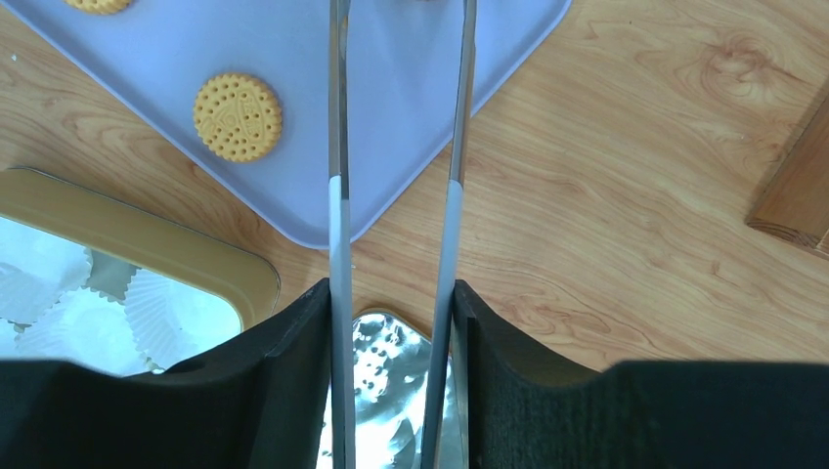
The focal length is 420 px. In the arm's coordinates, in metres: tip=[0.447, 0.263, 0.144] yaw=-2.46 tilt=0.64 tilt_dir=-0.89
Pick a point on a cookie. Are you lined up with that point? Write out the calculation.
Cookie: at (237, 111)
Where the gripper would land if lowered straight down: (401, 222)
Offset right in the picture ≈ -0.090 m
Offset up in the picture ≈ 0.065 m
Picture right, in the arm's axes = (cos(yaw), sin(yaw)) = (cos(-2.46), sin(-2.46)) = (-0.777, -0.630)
Picture up, in the arm's axes = (-sin(yaw), cos(yaw)) = (0.630, -0.777)
Move = offset right × picture right + offset up × picture up = -0.090 × (-0.777, -0.630) + 0.065 × (0.630, -0.777) = (0.111, 0.006) m
Target = tip + move = (0.447, 0.263) + (0.111, 0.006) = (0.558, 0.269) m
Distance to move = √(0.111² + 0.006²) = 0.111 m
Lined up (within 0.02 m)? 0.111 ≥ 0.02, so no
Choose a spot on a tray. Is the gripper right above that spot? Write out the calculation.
Tray: at (153, 49)
Where the gripper would land if lowered straight down: (401, 222)
Offset right in the picture ≈ -0.137 m
Offset up in the picture ≈ 0.099 m
Picture right, in the arm's axes = (cos(yaw), sin(yaw)) = (cos(-2.46), sin(-2.46)) = (-0.777, -0.630)
Picture up, in the arm's axes = (-sin(yaw), cos(yaw)) = (0.630, -0.777)
Move = offset right × picture right + offset up × picture up = -0.137 × (-0.777, -0.630) + 0.099 × (0.630, -0.777) = (0.169, 0.009) m
Target = tip + move = (0.447, 0.263) + (0.169, 0.009) = (0.616, 0.272) m
Distance to move = √(0.169² + 0.009²) = 0.169 m
Lined up (within 0.02 m)? 0.169 ≥ 0.02, so no
